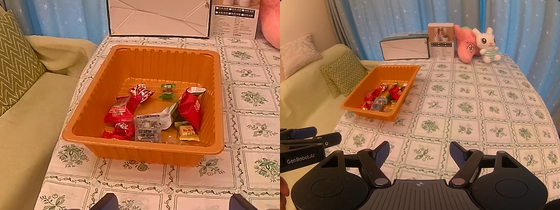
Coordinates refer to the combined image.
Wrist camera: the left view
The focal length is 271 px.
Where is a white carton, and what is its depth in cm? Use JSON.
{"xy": [159, 13], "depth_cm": 65.2}
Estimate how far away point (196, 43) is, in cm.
66.8
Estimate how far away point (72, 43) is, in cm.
107.8
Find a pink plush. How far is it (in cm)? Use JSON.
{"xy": [278, 13], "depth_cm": 65.7}
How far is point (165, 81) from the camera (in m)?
0.543
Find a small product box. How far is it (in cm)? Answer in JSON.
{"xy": [235, 2], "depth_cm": 63.7}
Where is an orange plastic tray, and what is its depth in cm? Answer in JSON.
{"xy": [144, 58], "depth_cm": 52.5}
